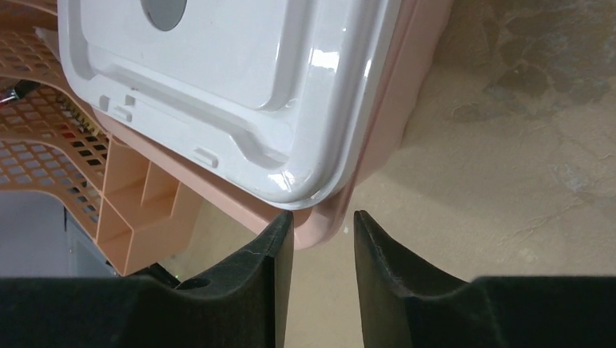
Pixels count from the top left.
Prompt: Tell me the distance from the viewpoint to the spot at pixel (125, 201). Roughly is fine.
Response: 404mm

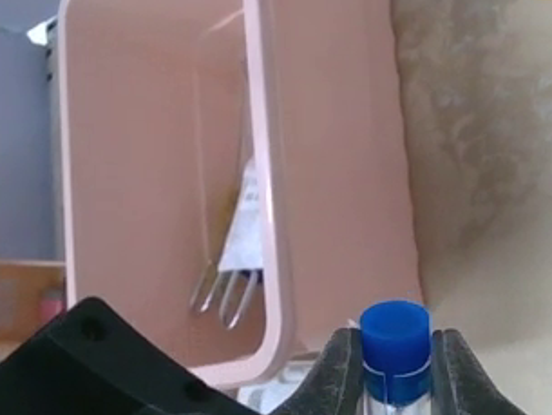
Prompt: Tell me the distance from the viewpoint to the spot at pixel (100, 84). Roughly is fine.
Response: 585mm

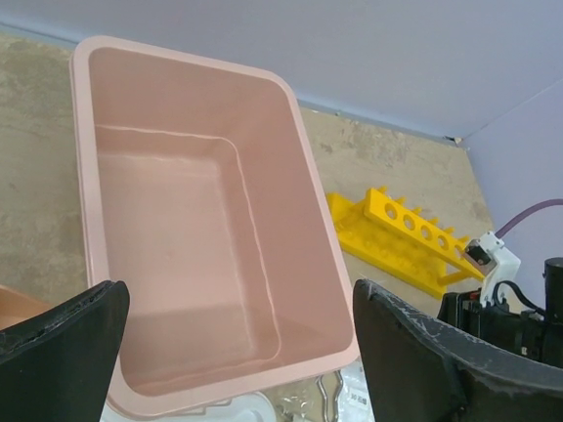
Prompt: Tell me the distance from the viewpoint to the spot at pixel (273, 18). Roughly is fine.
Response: 530mm

